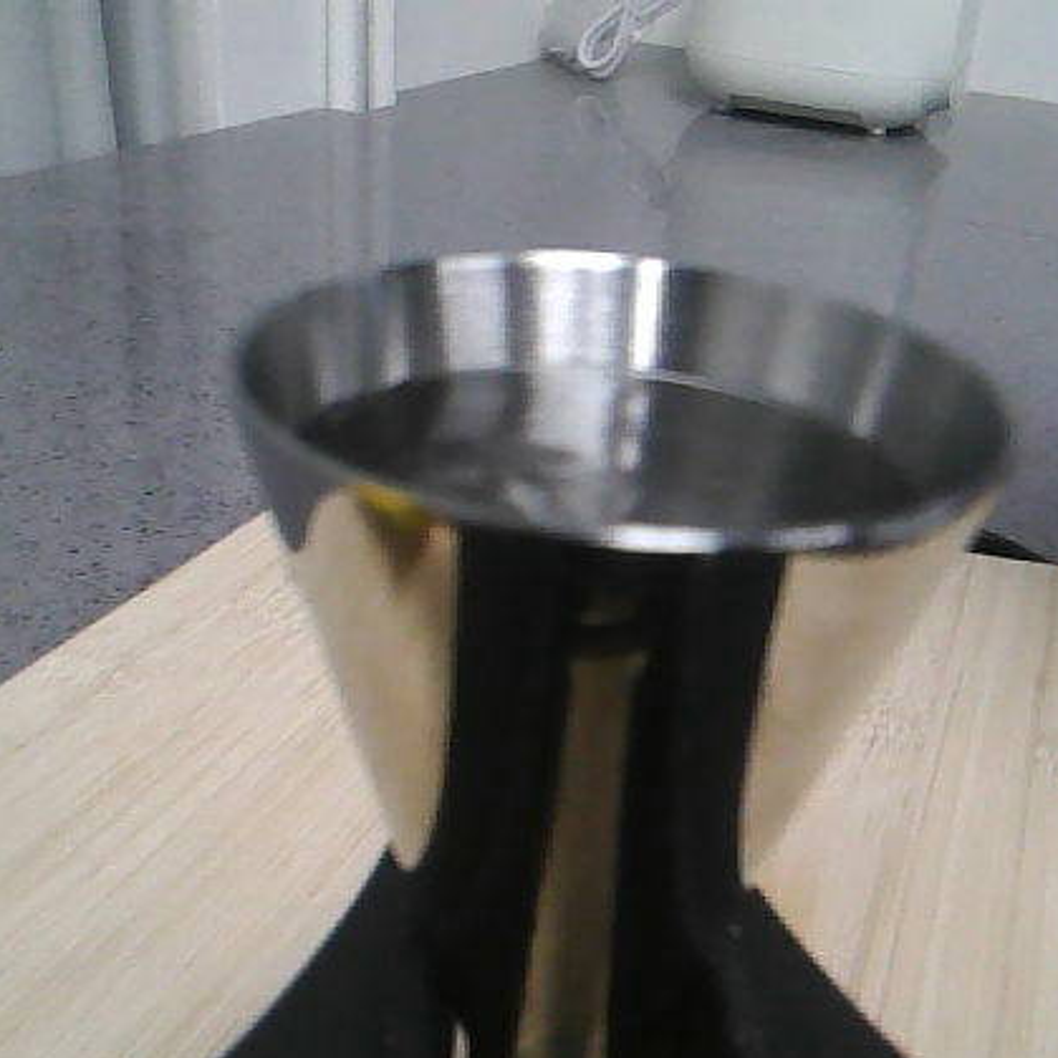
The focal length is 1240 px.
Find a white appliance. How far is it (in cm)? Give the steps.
Location: (826, 56)
Opposite edges: (688, 66), (965, 66)
Size in the image = 965 - 688 = 277 px
Physical size ≈ 20.3 cm
Distance from the camera = focal length × physical size / size in the image = 1240 × 20.3 / 277 = 90.9 cm
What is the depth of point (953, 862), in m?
0.213
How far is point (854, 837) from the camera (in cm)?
21.6
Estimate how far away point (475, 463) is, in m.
0.097
